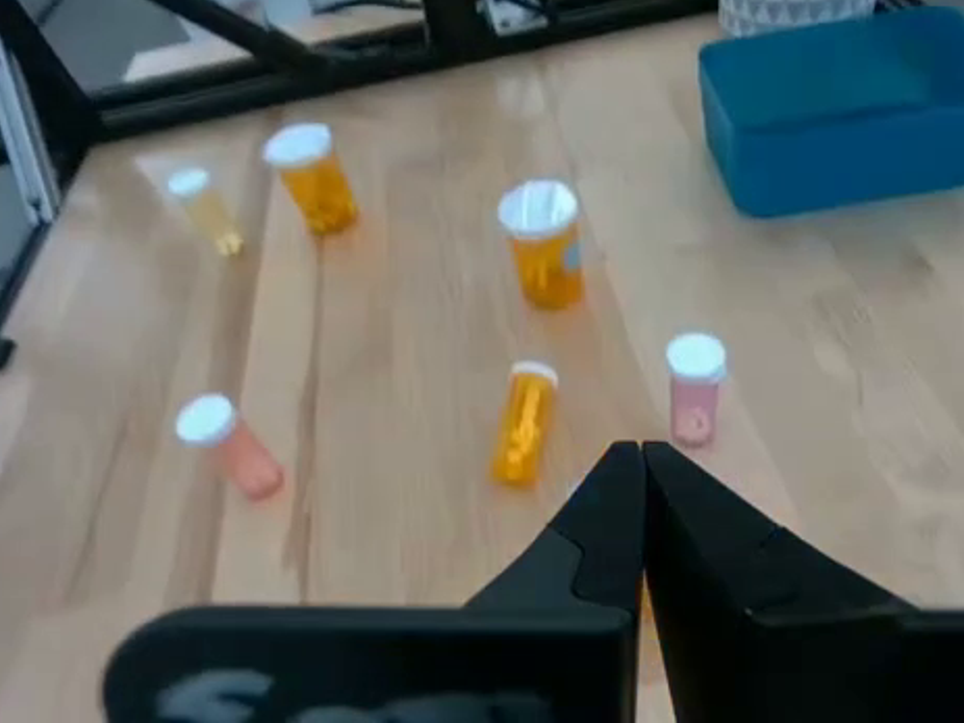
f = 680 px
If this image were rotated 180 degrees, which side of the small pale bottle at (209, 424) would the gripper be on, left or right? Answer in JSON. -> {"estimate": "left"}
If the gripper's shell got scuffed by the small pale bottle at (209, 424), which side, left or right in the camera's view, would the scuff most likely be on? Answer in JSON. -> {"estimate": "left"}
